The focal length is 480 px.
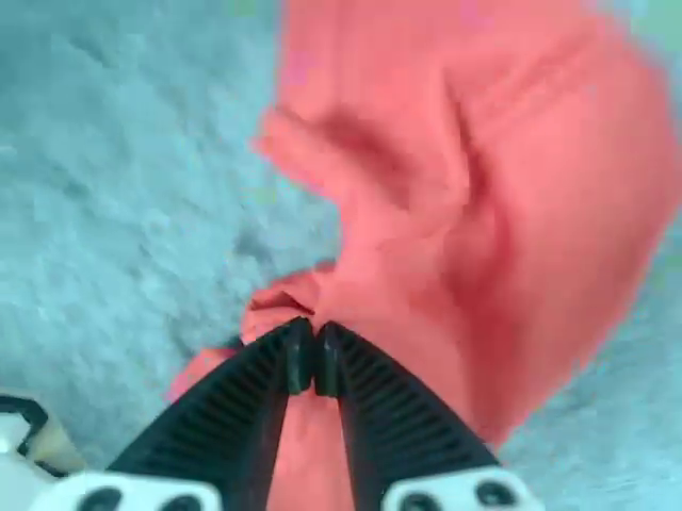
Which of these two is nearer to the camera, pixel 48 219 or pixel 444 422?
pixel 444 422

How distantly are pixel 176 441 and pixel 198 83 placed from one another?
0.13 metres

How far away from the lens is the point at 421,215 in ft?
0.56

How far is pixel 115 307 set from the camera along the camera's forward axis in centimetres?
21.7

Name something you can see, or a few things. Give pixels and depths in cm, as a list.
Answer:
- red shirt (470,202): 17.6 cm

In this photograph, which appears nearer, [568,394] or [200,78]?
[200,78]

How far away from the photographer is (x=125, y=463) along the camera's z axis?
7.9 cm

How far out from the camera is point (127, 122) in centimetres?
18.0

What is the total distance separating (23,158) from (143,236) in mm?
52

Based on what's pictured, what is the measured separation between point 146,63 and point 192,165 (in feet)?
0.13

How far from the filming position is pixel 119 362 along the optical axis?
230 mm

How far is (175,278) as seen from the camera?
0.21 metres

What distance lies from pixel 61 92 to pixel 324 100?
0.10m

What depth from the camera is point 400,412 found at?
96mm

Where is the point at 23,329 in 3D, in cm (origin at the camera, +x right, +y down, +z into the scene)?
(-14.3, 3.6, 22.2)

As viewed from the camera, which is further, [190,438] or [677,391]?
[677,391]

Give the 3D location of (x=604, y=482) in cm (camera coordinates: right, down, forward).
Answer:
(14.8, 12.8, 26.7)

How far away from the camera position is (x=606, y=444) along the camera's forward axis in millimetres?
253
